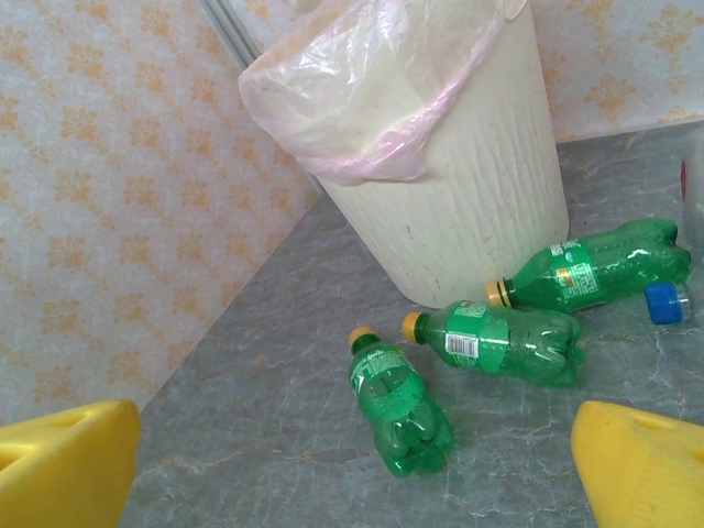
please estimate depth for pixel x=223, y=327
(in m) A rough figure will do. Digits only. Answer: 0.68
Work out how far the pinkish liner at x=363, y=122 is from the camera's viewpoint. (in m) A rough figure will do. Digits only. Answer: 0.31
Determine whether pixel x=39, y=133 is positioned farther from the camera than pixel x=359, y=154. Reply YES or NO. Answer: YES
Is pixel x=81, y=329 less than 1 m from the camera? Reply YES or NO. Answer: YES
How far into the scene is pixel x=564, y=102, counting from the camera? (in m) A rough figure will do. Digits only. Answer: 0.61
